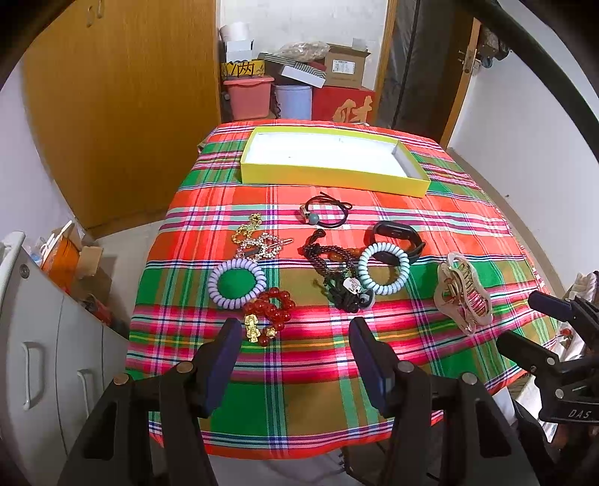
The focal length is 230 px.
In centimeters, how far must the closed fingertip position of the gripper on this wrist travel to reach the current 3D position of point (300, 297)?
7.4

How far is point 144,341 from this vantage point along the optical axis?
16.4 centimetres

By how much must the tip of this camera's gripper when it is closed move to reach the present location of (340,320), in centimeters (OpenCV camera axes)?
(3.8, 1.8, 6.3)

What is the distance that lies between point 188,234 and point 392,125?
2.073 metres

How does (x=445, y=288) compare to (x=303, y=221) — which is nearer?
(x=445, y=288)

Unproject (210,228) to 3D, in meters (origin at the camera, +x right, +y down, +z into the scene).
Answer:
(-0.099, -0.037, 0.249)

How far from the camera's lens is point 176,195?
28.6 cm

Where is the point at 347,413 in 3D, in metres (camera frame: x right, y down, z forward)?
(0.038, 0.114, 0.141)

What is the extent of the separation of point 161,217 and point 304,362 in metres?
1.035

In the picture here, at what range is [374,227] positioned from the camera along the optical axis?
9.78 inches

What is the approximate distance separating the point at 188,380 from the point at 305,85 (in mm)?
1190

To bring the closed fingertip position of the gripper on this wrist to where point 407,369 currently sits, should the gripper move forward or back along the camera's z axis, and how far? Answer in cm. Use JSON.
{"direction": "back", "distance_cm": 5.9}

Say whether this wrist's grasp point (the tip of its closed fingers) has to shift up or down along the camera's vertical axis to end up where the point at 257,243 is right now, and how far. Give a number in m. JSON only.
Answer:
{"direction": "up", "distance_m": 0.053}

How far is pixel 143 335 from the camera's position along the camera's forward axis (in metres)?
0.167

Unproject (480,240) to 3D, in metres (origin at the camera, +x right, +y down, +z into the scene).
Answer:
(0.283, -0.031, 0.269)

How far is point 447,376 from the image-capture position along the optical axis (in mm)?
156

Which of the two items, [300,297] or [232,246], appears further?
[232,246]

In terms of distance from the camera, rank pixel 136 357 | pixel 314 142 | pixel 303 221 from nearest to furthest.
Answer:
pixel 136 357 < pixel 303 221 < pixel 314 142

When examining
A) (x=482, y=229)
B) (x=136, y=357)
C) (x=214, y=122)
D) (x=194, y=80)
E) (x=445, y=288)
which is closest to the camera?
(x=136, y=357)

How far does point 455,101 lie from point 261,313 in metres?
1.400

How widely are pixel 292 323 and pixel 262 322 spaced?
26mm

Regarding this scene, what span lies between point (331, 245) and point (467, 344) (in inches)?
7.24

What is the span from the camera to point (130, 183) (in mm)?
719

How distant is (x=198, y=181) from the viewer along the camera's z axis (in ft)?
0.999

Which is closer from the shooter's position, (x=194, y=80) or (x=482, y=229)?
(x=482, y=229)

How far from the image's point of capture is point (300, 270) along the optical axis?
0.223 meters

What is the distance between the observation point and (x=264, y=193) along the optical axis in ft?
0.955
